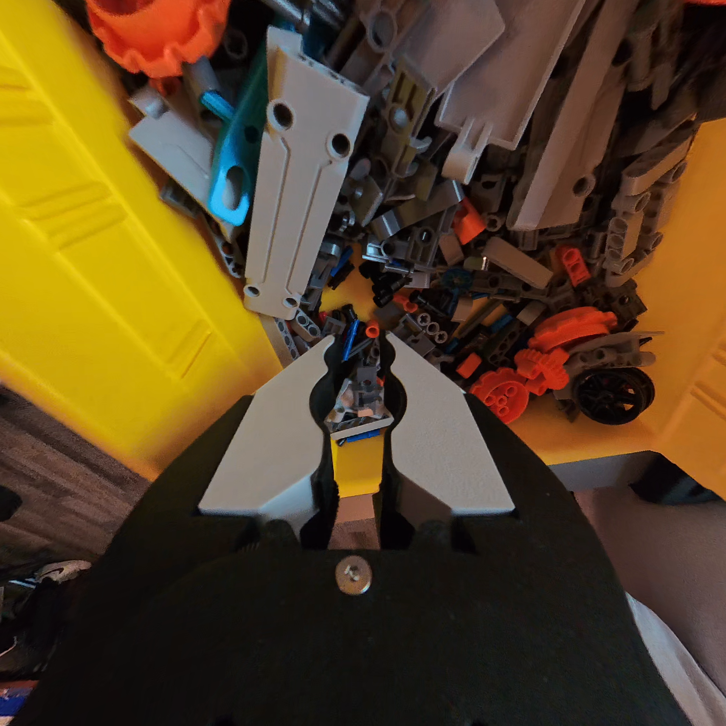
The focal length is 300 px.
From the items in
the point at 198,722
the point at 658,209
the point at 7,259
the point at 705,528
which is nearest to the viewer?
the point at 198,722

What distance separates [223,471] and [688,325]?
0.191 meters

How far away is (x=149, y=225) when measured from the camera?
0.317 ft

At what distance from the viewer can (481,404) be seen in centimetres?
9.1

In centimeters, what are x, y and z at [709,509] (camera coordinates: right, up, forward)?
(31.1, -13.2, 27.3)

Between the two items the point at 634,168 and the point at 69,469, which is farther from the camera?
the point at 69,469

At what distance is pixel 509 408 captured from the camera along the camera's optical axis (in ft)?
0.611

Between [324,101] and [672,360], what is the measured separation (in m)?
0.185

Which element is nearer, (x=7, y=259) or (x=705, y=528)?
(x=7, y=259)

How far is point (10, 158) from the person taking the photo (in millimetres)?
66

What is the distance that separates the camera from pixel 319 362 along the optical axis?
11.0 cm

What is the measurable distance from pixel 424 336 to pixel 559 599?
13.0cm

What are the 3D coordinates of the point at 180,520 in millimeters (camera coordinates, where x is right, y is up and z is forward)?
(-37, -32, 62)

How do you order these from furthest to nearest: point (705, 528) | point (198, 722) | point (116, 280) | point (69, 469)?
point (69, 469)
point (705, 528)
point (116, 280)
point (198, 722)

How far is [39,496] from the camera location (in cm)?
169.7

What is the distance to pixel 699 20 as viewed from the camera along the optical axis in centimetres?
7.9

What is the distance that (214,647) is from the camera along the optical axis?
0.043 metres

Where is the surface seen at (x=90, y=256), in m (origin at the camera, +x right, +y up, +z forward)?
(-0.071, 0.028, 0.079)

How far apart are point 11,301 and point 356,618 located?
0.089 meters

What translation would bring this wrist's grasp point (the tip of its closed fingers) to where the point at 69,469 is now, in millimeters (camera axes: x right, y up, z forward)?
(-1468, -544, 1369)

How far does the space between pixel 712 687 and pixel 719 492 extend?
0.180m

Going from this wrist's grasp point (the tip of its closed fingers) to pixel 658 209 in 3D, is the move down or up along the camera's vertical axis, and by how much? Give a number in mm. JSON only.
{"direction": "up", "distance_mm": 46}

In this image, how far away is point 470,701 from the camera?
0.126 feet

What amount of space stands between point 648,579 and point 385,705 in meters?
0.389

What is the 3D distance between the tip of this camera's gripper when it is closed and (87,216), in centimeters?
10.5

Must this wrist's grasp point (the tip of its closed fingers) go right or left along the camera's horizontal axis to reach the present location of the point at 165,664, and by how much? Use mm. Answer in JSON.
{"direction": "left", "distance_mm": 26}

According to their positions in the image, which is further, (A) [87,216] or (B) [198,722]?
(A) [87,216]
